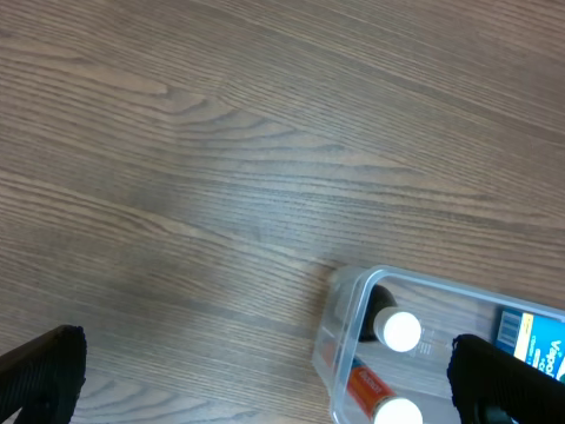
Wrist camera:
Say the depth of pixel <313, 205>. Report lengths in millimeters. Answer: Depth: 393 millimeters.
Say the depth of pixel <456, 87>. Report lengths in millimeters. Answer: Depth: 431 millimeters.
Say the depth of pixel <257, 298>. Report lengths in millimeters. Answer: Depth: 379 millimeters.
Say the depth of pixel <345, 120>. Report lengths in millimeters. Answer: Depth: 402 millimeters.
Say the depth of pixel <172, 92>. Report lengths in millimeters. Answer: Depth: 365 millimeters.
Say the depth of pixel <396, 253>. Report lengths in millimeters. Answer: Depth: 412 millimeters.
